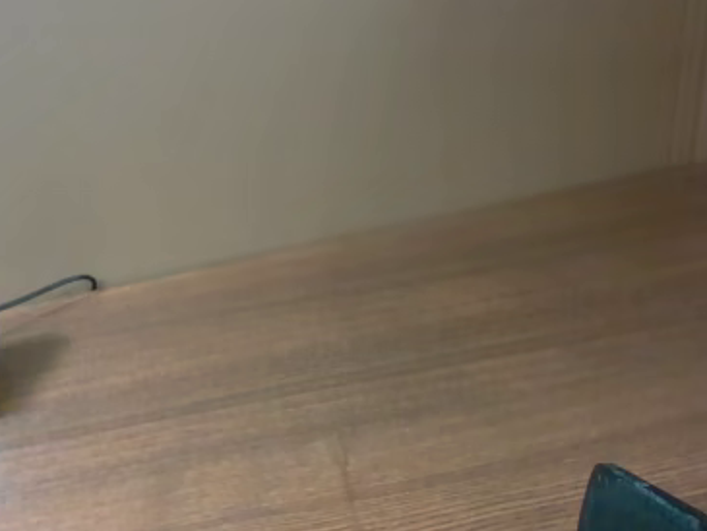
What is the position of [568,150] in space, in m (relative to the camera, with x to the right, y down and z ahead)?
(0.213, -0.116, 0.658)

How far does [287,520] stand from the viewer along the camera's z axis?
0.325m

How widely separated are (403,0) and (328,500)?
425mm

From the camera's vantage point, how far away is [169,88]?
542mm

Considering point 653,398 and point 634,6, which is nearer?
point 653,398

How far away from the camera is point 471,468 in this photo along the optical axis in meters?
0.345

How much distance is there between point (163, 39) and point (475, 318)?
34.7cm

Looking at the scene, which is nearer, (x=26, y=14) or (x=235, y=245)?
(x=26, y=14)

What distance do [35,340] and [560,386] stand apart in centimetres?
42.5

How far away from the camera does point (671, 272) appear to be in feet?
1.656

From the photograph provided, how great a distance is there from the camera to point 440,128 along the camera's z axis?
2.025ft

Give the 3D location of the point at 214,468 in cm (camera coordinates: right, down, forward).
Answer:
(-8.3, 11.9, 36.4)

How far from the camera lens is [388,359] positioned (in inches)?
17.46

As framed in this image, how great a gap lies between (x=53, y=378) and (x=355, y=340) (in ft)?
0.782

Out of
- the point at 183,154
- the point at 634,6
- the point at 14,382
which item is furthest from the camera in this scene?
the point at 634,6

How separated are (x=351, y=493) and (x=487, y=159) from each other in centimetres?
40.1

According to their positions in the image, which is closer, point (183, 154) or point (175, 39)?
point (175, 39)

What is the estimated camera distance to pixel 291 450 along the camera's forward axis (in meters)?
0.371

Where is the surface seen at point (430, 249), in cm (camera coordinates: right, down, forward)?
(6.9, -1.5, 59.0)

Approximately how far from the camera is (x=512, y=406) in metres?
0.387

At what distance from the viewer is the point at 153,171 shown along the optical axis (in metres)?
0.570

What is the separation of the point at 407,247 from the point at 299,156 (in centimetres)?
13.4

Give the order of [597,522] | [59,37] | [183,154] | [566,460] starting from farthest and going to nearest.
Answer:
[183,154] → [59,37] → [566,460] → [597,522]
